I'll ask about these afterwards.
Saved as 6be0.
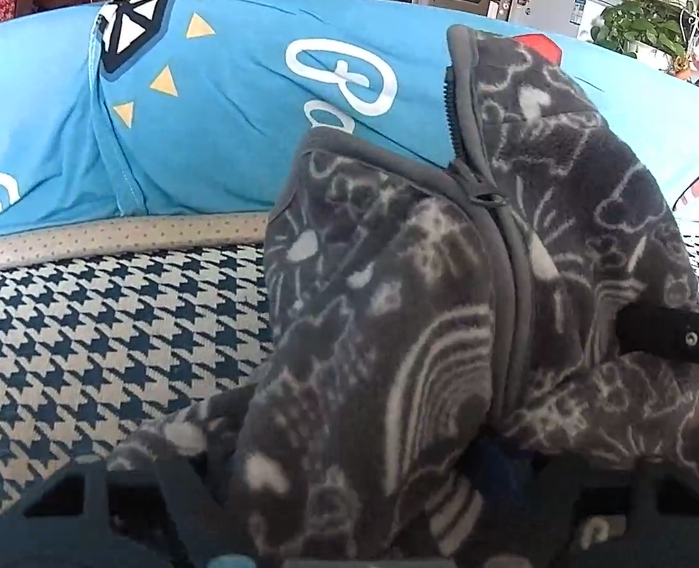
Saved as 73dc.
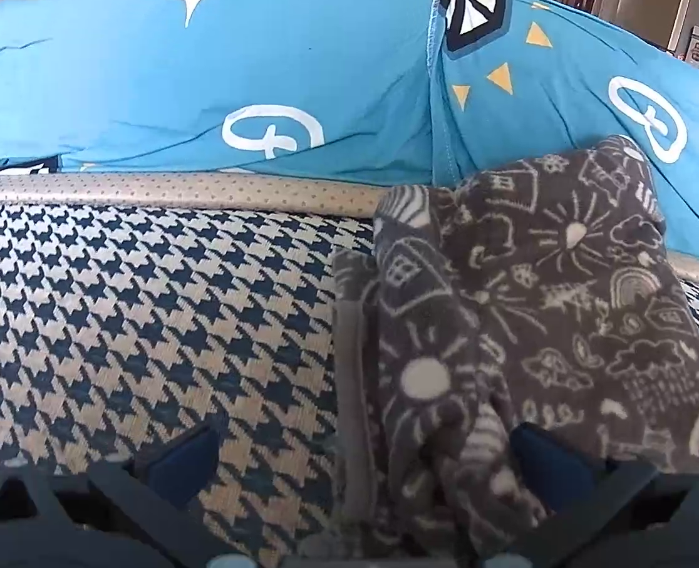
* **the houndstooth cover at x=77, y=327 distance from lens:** 22.7 centimetres
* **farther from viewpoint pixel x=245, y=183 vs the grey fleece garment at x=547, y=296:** pixel x=245, y=183
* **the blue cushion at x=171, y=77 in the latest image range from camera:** 31.6 centimetres
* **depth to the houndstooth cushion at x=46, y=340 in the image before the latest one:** 23.7 centimetres
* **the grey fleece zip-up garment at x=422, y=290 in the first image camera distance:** 9.7 centimetres
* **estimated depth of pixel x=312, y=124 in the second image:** 32.5 centimetres
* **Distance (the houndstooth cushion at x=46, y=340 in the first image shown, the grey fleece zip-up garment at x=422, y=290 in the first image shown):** 24.4 centimetres
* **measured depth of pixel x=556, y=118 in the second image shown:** 31.0 centimetres
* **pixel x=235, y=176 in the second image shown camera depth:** 33.2 centimetres
